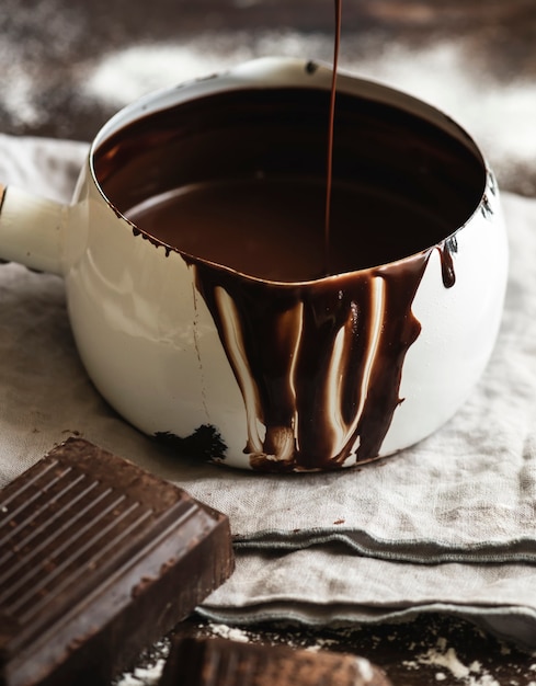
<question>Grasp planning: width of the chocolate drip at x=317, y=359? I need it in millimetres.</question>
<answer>65 mm</answer>
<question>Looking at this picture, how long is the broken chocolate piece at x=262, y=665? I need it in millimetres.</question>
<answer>67 mm</answer>
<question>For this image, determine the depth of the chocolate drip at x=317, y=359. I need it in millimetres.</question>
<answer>556 mm</answer>
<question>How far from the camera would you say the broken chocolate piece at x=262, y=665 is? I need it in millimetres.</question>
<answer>499 mm</answer>
